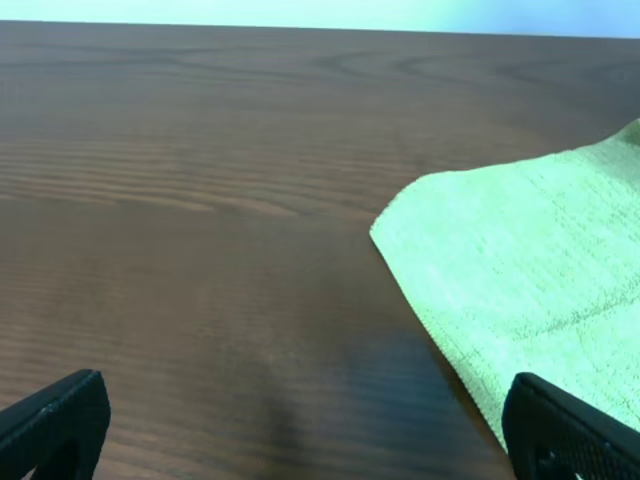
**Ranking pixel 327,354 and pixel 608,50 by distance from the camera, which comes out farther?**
Pixel 608,50.

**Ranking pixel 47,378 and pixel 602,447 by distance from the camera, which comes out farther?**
Pixel 47,378.

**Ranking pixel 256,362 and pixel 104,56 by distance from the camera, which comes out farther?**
Pixel 104,56.

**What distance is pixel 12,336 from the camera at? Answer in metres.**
Around 0.244 meters.

